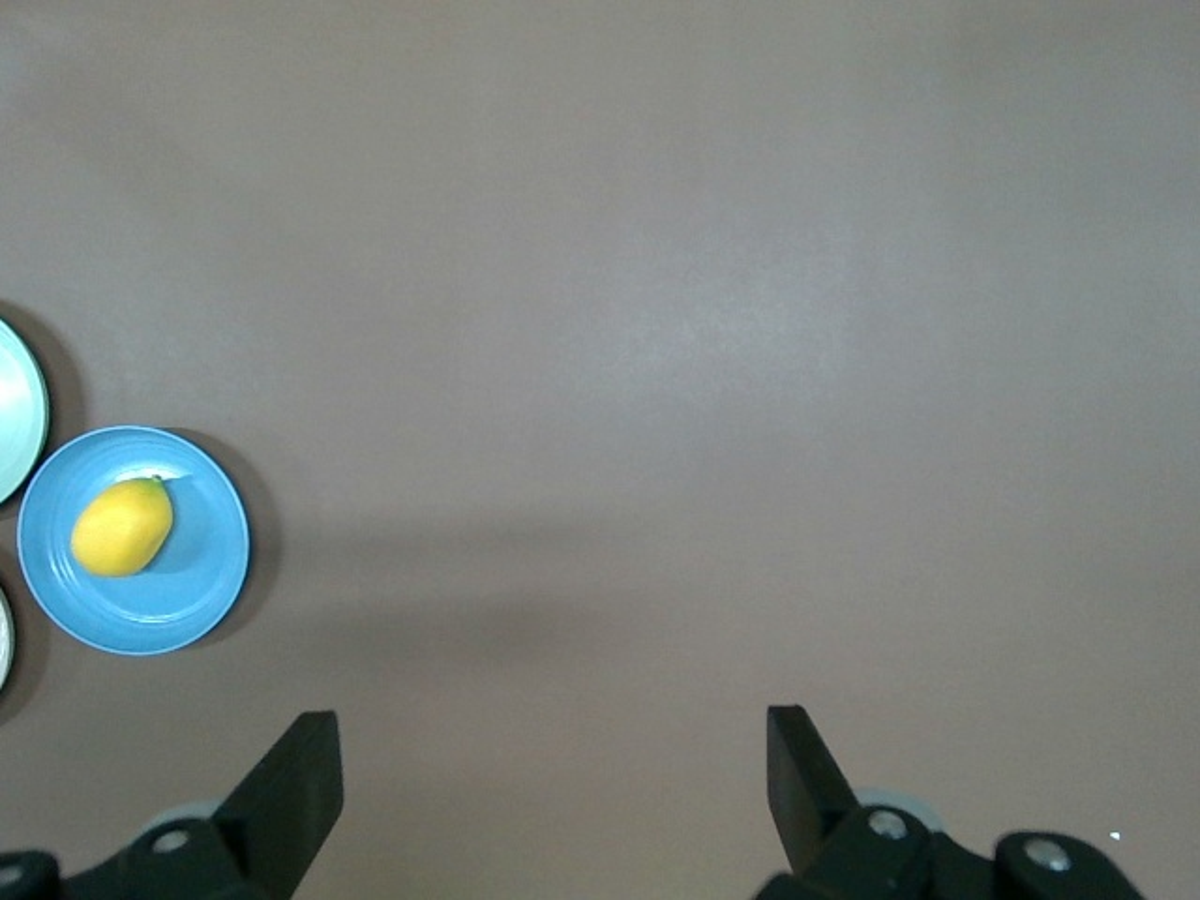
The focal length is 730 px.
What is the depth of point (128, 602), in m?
0.622
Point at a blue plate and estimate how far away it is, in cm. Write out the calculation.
Position in the image: (197, 561)
Edge pixels: (17, 540), (250, 540)
Apparent size = 250 − 17 = 233 px
True size ≈ 19.4 cm
Distance from the camera = focal length × true size ÷ apparent size = 730 × 19.4 ÷ 233 = 60.8 cm
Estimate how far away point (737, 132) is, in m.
0.601
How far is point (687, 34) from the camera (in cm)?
59.6
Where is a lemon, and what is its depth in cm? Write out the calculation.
Position in the image: (122, 525)
Edge pixels: (96, 498), (154, 556)
Apparent size = √((154 − 96)² + (556 − 498)²) = 82 px
True size ≈ 6.3 cm
Distance from the camera = focal length × true size ÷ apparent size = 730 × 6.3 ÷ 82 = 56.1 cm
